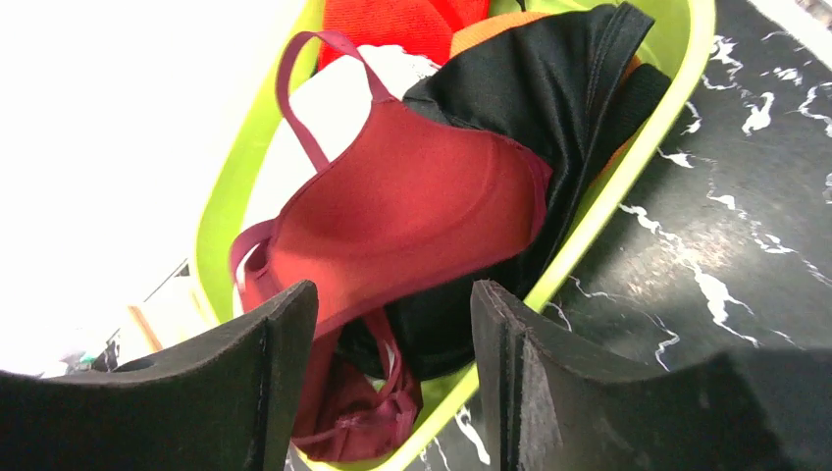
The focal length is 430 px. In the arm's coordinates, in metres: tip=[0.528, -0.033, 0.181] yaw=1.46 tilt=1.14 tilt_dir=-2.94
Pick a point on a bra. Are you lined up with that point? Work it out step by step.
Bra: pixel (420, 210)
Where the gripper would land, going straight down: (535, 298)
Error right in the image ≈ -0.012 m
Error up in the image ≈ 0.037 m
Image right, in the arm's axes = (cos(yaw), sin(yaw)) = (cos(1.46), sin(1.46)) = (0.111, 0.994)
Image up, in the arm's axes = (-sin(yaw), cos(yaw)) = (-0.994, 0.111)
Move = error right × image right + error up × image up = -0.012 × (0.111, 0.994) + 0.037 × (-0.994, 0.111) = (-0.038, -0.008) m
New position = tip + move = (0.528, -0.033) + (-0.038, -0.008) = (0.490, -0.041) m
Distance to move = √((-0.038)² + (-0.008)²) = 0.039 m
Lined up (within 0.02 m)? 0.039 ≥ 0.02, so no
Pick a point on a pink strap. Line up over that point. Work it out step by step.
Pink strap: pixel (334, 38)
Where the gripper would land, going straight down: (535, 298)
Error right in the image ≈ -0.105 m
Error up in the image ≈ 0.181 m
Image right, in the arm's axes = (cos(yaw), sin(yaw)) = (cos(1.46), sin(1.46)) = (0.111, 0.994)
Image up, in the arm's axes = (-sin(yaw), cos(yaw)) = (-0.994, 0.111)
Move = error right × image right + error up × image up = -0.105 × (0.111, 0.994) + 0.181 × (-0.994, 0.111) = (-0.192, -0.084) m
New position = tip + move = (0.528, -0.033) + (-0.192, -0.084) = (0.336, -0.117) m
Distance to move = √((-0.192)² + (-0.084)²) = 0.210 m
Lined up before the move (within 0.02 m)? 0.210 ≥ 0.02, so no
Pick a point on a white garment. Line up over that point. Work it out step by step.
White garment: pixel (331, 100)
Where the gripper would land, going straight down: (535, 298)
Error right in the image ≈ -0.103 m
Error up in the image ≈ 0.132 m
Image right, in the arm's axes = (cos(yaw), sin(yaw)) = (cos(1.46), sin(1.46)) = (0.111, 0.994)
Image up, in the arm's axes = (-sin(yaw), cos(yaw)) = (-0.994, 0.111)
Move = error right × image right + error up × image up = -0.103 × (0.111, 0.994) + 0.132 × (-0.994, 0.111) = (-0.143, -0.088) m
New position = tip + move = (0.528, -0.033) + (-0.143, -0.088) = (0.385, -0.121) m
Distance to move = √((-0.143)² + (-0.088)²) = 0.168 m
Lined up before the move (within 0.02 m)? 0.168 ≥ 0.02, so no
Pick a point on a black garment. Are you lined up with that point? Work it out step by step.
Black garment: pixel (530, 87)
Where the gripper would land, going straight down: (535, 298)
Error right in the image ≈ 0.025 m
Error up in the image ≈ 0.111 m
Image right, in the arm's axes = (cos(yaw), sin(yaw)) = (cos(1.46), sin(1.46)) = (0.111, 0.994)
Image up, in the arm's axes = (-sin(yaw), cos(yaw)) = (-0.994, 0.111)
Move = error right × image right + error up × image up = 0.025 × (0.111, 0.994) + 0.111 × (-0.994, 0.111) = (-0.108, 0.037) m
New position = tip + move = (0.528, -0.033) + (-0.108, 0.037) = (0.420, 0.004) m
Distance to move = √((-0.108)² + 0.037²) = 0.114 m
Lined up (within 0.02 m)? 0.114 ≥ 0.02, so no
